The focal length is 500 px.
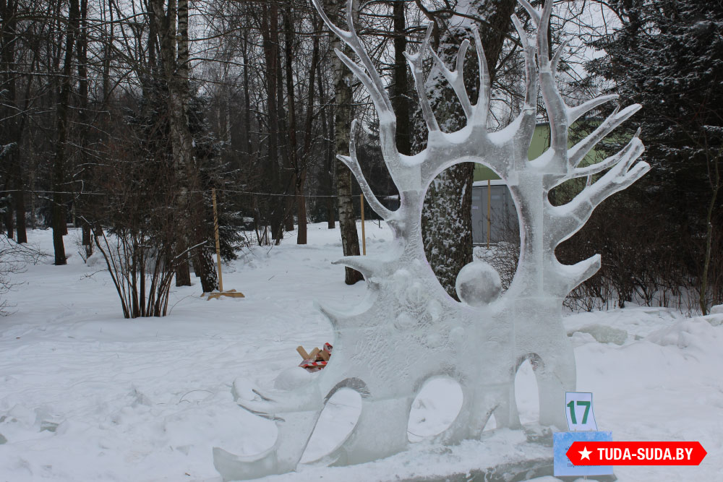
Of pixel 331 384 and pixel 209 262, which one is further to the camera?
pixel 209 262

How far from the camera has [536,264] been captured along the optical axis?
2.72 m

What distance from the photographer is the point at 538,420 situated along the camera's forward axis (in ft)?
9.11

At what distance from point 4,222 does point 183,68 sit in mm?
19898

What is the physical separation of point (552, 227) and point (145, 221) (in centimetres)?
580

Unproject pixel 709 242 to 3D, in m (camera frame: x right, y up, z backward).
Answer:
(4.25, -0.02, -6.15)

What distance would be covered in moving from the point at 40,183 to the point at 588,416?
32681mm

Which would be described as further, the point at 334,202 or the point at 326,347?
the point at 334,202

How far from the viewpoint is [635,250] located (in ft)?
24.3

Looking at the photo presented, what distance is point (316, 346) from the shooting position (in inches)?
230

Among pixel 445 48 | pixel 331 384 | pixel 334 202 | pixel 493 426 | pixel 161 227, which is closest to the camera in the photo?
pixel 331 384

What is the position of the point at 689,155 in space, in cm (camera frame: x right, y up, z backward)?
(480, 125, -737)

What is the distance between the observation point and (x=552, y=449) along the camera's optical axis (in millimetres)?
2574

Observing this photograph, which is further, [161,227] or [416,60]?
[161,227]

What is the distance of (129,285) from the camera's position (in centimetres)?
702

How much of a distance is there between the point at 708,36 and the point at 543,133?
8.77m

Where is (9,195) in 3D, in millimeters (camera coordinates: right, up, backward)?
(-12601, 1632, -18031)

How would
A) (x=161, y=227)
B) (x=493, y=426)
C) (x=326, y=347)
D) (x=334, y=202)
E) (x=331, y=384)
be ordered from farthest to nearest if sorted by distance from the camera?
(x=334, y=202), (x=161, y=227), (x=326, y=347), (x=493, y=426), (x=331, y=384)

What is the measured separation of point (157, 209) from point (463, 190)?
4.07 m

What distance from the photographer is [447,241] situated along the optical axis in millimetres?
5863

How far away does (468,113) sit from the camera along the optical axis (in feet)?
8.89

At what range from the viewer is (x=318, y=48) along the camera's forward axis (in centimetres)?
1418

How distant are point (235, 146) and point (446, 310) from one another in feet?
88.1
